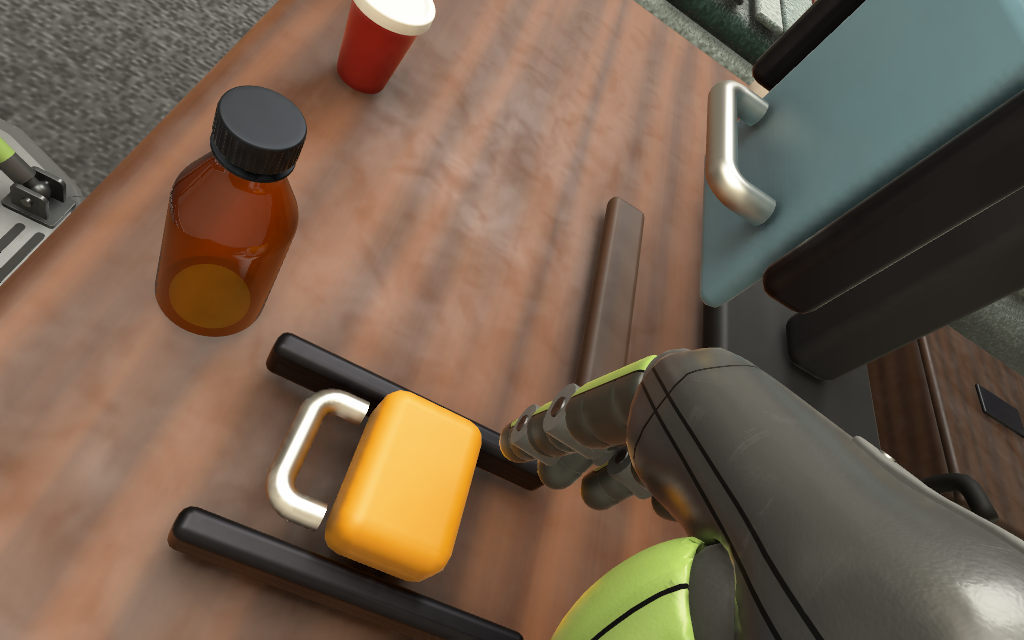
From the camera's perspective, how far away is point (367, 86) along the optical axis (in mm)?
462

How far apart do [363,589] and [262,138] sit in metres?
0.184

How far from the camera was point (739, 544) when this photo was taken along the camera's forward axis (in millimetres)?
89

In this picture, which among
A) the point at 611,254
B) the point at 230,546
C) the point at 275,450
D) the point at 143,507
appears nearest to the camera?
the point at 230,546

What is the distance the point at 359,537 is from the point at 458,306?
0.187 meters

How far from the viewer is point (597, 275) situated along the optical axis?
47.7 centimetres

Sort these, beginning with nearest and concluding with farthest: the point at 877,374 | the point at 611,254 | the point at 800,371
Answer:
the point at 611,254, the point at 800,371, the point at 877,374

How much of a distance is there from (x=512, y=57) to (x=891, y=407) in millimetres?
1134

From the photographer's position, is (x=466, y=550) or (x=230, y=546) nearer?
(x=230, y=546)

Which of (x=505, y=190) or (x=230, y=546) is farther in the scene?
(x=505, y=190)

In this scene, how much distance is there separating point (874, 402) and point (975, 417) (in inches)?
6.80

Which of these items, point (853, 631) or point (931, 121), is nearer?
point (853, 631)

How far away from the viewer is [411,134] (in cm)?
47.3

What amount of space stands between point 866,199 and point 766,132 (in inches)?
5.00

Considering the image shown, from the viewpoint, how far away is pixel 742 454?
0.100 meters

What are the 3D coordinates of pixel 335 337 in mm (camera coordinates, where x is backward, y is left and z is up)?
(-362, 98, -10)

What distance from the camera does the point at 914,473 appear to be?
120.5 cm

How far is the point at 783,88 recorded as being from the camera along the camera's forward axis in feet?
1.249

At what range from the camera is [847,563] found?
7.5 cm

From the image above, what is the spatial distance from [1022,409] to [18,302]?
1.722 m

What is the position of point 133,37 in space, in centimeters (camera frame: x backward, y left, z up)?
(-128.5, 74.5, 55.6)

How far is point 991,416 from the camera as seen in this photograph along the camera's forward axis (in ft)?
4.243

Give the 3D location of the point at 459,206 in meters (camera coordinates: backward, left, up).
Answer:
(-0.462, 0.037, 0.080)
